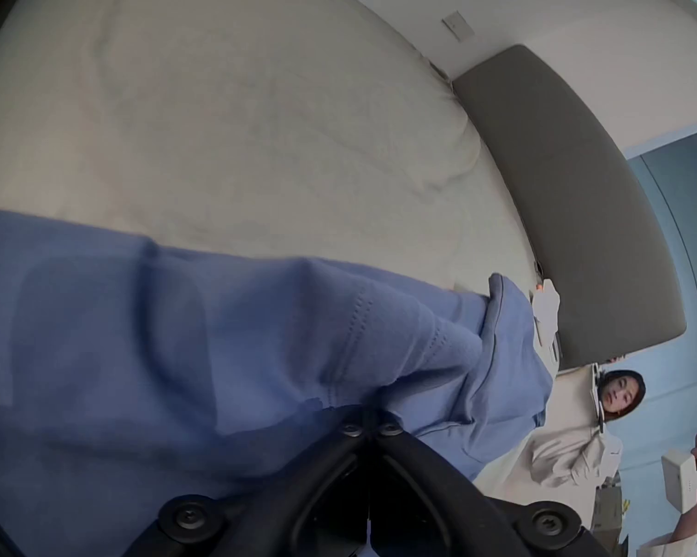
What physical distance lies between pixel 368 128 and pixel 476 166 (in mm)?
444

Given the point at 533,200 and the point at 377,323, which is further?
the point at 533,200

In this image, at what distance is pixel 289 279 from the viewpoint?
9.6 cm

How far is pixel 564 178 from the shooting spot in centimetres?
68.7

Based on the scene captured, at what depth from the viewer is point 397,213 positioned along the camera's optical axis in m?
0.200

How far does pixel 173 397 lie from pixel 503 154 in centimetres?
120.5

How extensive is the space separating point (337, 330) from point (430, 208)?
0.647 feet

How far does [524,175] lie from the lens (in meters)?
0.813

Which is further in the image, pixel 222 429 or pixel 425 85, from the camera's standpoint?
pixel 425 85

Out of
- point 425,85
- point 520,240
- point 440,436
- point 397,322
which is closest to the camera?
point 397,322

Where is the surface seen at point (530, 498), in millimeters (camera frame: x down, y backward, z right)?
(848, -592, 682)

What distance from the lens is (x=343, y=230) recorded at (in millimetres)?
152

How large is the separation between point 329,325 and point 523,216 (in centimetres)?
100.3

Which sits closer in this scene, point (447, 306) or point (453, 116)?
point (447, 306)

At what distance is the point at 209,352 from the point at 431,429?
0.399 ft

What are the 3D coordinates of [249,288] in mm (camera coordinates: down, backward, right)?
(3, -91, -36)

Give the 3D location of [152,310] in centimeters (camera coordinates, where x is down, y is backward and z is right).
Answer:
(0.9, -7.1, -6.5)

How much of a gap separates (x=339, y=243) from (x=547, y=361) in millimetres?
619

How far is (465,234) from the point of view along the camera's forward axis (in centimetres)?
30.0

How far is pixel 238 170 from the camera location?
11.6cm

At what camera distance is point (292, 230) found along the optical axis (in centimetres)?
12.8

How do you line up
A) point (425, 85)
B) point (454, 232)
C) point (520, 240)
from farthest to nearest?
point (520, 240), point (425, 85), point (454, 232)

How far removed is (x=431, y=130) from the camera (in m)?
0.376
